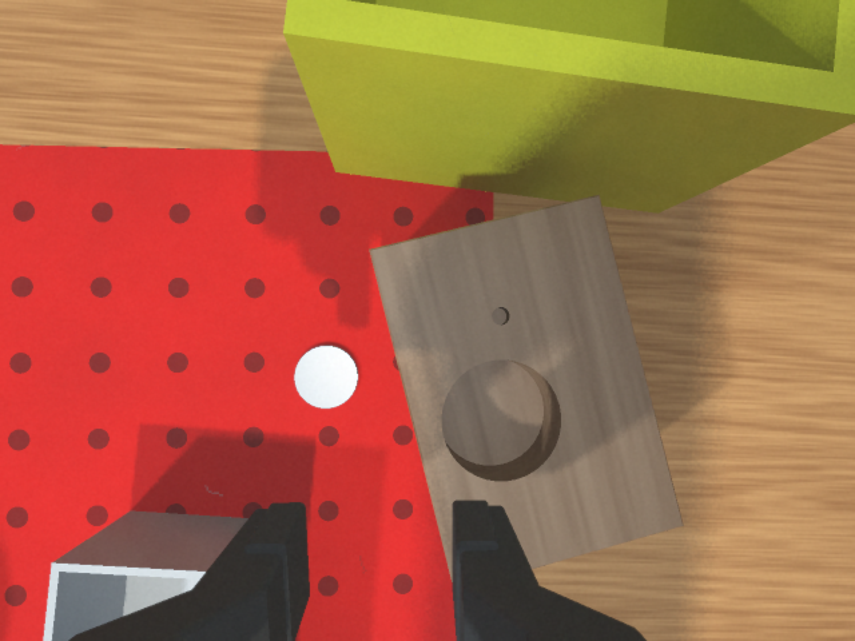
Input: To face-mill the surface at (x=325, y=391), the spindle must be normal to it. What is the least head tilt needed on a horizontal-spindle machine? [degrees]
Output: 90 degrees.
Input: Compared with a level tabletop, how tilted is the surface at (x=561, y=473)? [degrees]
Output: 0 degrees.
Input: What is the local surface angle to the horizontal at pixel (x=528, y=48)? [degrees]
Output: 0 degrees.
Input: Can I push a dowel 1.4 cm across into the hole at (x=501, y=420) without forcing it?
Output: Yes.
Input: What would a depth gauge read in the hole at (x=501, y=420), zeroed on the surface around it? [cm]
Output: 1.6 cm.
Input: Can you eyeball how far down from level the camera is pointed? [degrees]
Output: 86 degrees.
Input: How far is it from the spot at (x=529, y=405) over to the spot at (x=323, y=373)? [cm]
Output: 7.1 cm.
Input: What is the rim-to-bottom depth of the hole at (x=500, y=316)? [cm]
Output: 0.4 cm.
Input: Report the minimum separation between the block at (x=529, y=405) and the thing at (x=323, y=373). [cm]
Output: 1.5 cm.
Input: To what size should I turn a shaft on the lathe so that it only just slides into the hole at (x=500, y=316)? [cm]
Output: 0.5 cm.
